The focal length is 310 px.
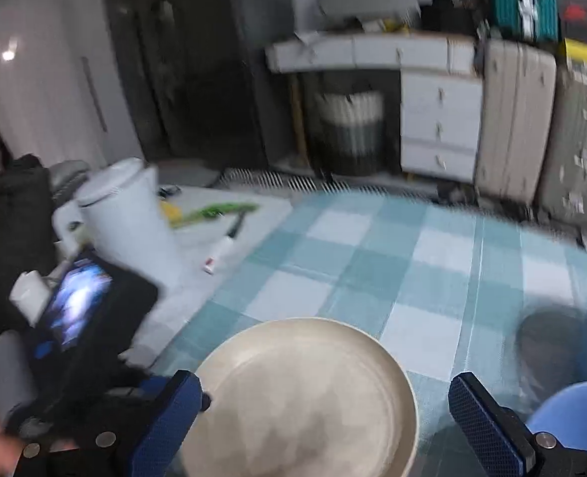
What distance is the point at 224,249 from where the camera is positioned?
1.898 ft

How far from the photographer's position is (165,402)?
0.264ft

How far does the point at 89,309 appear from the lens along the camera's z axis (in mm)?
125

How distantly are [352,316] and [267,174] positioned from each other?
1.51m

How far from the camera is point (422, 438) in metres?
0.19

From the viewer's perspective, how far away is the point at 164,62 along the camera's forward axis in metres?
1.62

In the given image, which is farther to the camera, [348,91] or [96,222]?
[348,91]

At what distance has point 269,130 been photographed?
164.6 centimetres

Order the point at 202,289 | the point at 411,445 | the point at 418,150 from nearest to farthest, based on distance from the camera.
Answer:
the point at 411,445 → the point at 202,289 → the point at 418,150

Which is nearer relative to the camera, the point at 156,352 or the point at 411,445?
the point at 411,445

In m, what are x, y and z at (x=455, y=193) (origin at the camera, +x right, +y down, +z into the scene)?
(0.733, -0.233, 1.271)

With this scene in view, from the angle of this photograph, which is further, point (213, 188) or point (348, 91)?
point (213, 188)

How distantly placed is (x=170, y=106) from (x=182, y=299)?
70.82 inches

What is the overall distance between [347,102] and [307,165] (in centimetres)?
51.4

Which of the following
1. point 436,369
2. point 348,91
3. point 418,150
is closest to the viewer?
point 436,369

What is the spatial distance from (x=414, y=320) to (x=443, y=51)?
1168 mm

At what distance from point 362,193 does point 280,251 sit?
18.7 cm

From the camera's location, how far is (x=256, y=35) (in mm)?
1345

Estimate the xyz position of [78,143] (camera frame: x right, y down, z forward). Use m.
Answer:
(-2.010, -0.981, 2.270)

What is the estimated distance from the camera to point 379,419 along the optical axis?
8.13 inches

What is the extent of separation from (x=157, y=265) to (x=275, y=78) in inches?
56.40

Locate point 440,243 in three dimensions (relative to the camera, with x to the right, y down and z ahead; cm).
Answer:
(19.4, 0.2, 37.8)

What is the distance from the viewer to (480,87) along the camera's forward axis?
3.141 ft
